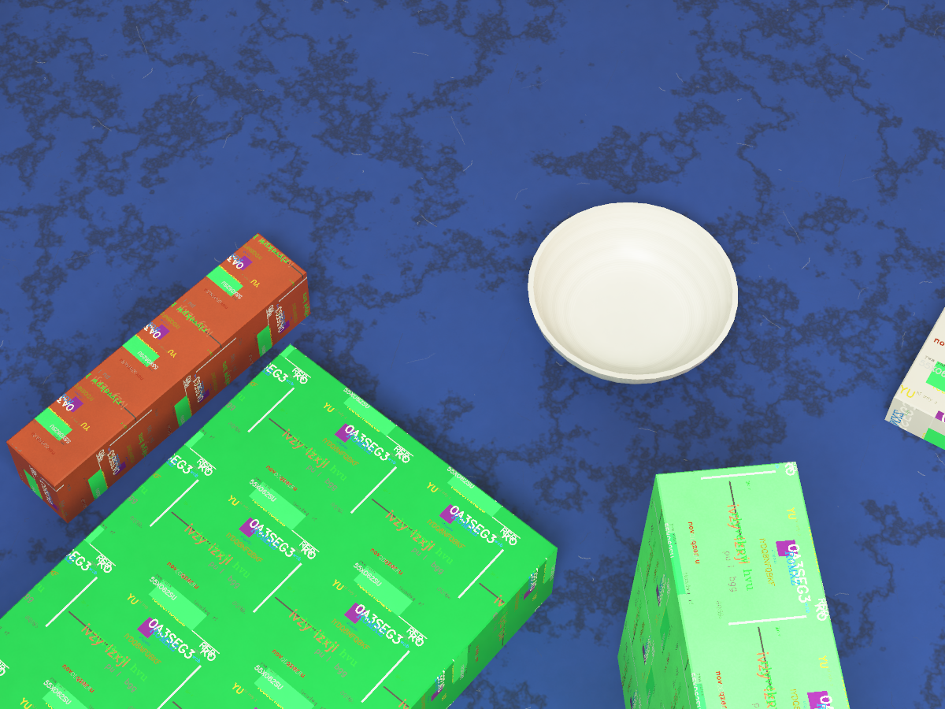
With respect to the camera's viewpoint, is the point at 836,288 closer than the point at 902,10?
Yes

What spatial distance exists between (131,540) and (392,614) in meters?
0.14

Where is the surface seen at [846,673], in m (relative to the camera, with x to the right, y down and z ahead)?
(0.193, 0.165, 1.020)

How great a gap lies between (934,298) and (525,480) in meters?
0.27

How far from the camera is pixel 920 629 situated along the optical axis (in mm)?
1033

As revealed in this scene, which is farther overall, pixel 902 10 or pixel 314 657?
pixel 902 10

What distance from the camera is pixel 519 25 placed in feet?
4.06

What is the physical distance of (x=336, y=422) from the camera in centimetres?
102.6

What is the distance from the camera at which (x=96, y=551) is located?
98.6cm

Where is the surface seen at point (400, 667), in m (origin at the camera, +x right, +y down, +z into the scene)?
(-0.035, 0.152, 0.957)

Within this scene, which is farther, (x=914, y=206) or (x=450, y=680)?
(x=914, y=206)

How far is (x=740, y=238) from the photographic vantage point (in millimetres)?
1158

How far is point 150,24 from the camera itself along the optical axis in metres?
1.23

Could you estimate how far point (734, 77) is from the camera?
4.002 feet

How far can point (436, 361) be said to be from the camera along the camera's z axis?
1.11m

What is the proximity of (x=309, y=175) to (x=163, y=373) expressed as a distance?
18.2 cm

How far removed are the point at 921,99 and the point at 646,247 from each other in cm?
21.3
